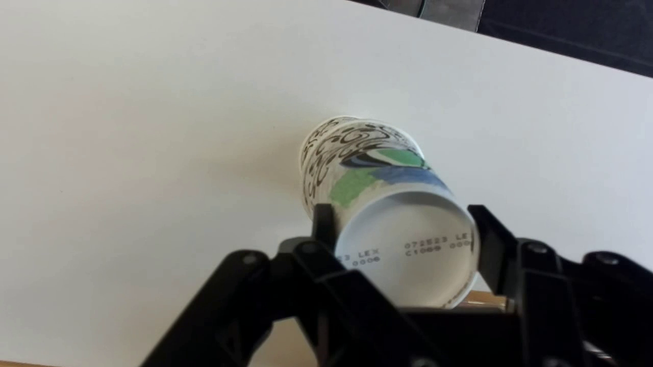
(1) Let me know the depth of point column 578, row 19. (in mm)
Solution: 1178 mm.
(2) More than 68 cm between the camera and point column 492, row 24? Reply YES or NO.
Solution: YES.
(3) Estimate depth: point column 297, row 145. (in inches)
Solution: 13.5 in.
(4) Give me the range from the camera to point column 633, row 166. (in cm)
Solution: 37.9 cm.
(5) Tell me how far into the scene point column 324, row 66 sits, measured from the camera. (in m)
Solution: 0.330 m.
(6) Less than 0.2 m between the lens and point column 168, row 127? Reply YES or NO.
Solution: NO.
